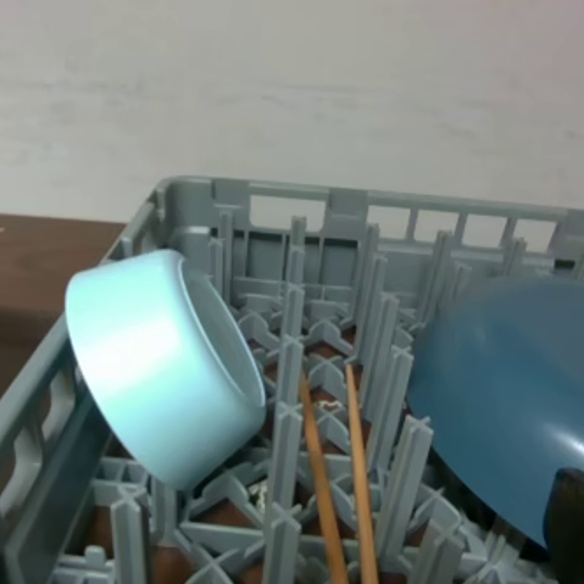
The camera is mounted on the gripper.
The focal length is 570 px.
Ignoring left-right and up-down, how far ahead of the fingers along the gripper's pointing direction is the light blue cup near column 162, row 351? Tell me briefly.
13.1 centimeters ahead.
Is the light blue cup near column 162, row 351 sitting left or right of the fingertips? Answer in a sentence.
I'm going with left.
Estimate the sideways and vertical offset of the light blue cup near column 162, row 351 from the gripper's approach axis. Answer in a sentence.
Shift 3.9 centimeters left and 3.9 centimeters down.
